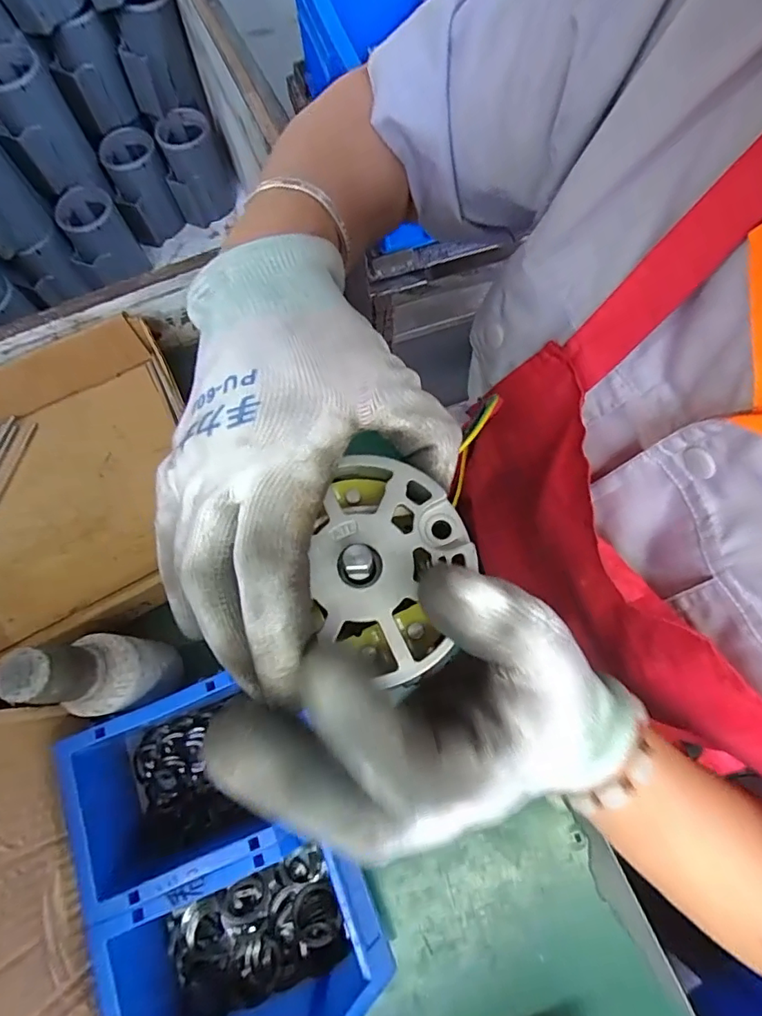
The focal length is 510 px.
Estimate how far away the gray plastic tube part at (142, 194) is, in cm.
79.4
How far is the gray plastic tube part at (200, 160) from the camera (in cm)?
80.3
